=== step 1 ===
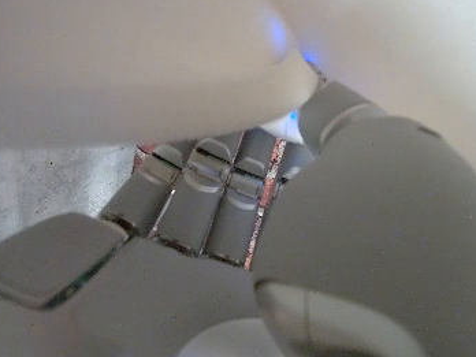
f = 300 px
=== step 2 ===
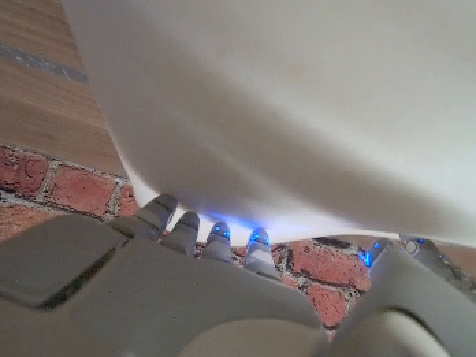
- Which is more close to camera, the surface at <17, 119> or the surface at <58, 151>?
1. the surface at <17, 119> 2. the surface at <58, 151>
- 1
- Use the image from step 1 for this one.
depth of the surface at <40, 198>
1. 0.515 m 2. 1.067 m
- 1
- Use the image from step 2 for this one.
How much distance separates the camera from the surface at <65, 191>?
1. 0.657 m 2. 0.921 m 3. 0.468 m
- 3
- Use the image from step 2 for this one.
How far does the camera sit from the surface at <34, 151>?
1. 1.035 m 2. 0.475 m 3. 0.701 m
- 2
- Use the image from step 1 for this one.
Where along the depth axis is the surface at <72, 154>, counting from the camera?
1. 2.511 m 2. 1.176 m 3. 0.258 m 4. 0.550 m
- 4
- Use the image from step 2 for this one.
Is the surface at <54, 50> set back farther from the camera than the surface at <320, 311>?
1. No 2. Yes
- 1
